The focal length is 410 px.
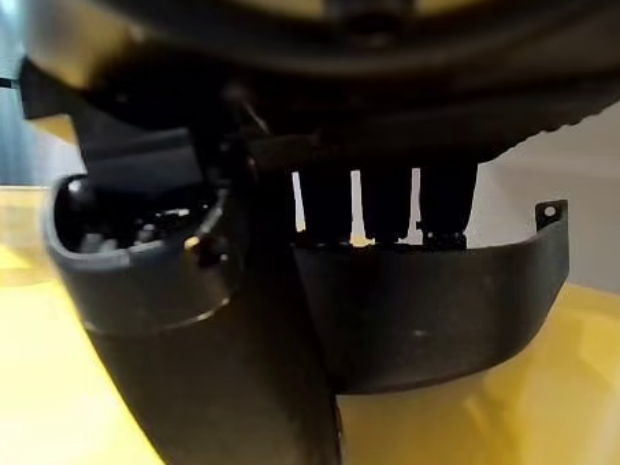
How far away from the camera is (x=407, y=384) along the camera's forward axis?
8.7 cm

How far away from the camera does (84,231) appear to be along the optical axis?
0.196 ft

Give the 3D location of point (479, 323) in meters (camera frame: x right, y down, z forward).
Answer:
(0.038, 0.020, 0.087)

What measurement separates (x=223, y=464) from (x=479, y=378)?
6.13 inches

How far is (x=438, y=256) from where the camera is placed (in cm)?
8.3

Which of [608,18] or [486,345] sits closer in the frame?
[608,18]

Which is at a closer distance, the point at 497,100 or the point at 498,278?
the point at 497,100

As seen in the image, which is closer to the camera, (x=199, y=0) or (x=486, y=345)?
(x=199, y=0)

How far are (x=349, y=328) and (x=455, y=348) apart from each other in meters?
0.024

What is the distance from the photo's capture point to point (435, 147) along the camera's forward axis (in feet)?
0.234

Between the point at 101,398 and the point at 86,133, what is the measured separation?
5.37 inches

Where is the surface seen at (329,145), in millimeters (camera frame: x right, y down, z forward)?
(3, -14, 68)

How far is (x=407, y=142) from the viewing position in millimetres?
69

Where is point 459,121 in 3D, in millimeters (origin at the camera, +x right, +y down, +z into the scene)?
(23, -17, 63)

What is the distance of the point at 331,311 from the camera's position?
85 mm

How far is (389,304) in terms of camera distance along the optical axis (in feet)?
0.277

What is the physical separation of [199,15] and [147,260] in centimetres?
3.0

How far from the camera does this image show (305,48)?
0.055 meters

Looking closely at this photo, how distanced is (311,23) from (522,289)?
0.072 metres

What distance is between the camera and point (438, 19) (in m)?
0.050

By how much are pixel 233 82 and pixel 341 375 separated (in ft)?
0.197
